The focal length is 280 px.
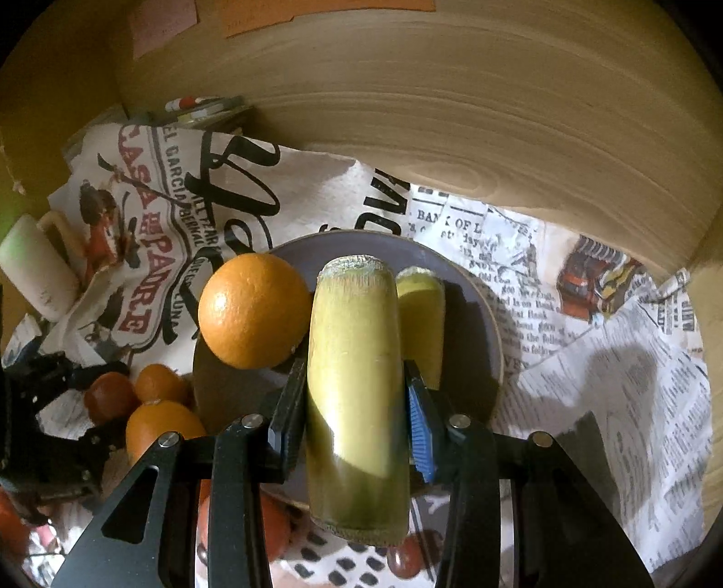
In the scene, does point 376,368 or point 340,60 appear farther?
point 340,60

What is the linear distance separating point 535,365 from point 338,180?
0.706 ft

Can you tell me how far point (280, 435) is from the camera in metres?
0.069

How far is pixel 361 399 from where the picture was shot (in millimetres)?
87

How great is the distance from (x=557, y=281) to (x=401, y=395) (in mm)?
218

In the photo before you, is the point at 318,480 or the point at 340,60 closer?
the point at 318,480

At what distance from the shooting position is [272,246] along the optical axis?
0.790 feet

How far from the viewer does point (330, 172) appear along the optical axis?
222 mm

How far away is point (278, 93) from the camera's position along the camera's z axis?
0.216 m

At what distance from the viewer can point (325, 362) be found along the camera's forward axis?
9.7cm

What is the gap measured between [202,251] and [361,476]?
0.835ft

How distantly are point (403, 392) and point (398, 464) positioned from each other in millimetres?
26

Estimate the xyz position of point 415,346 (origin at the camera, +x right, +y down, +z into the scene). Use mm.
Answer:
(27, 26, 140)

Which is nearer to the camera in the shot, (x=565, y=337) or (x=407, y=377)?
(x=407, y=377)

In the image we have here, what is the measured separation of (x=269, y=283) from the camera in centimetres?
13.6

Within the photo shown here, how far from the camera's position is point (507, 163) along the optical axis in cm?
19.7

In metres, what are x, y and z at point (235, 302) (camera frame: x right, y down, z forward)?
(-0.060, 0.004, 0.126)
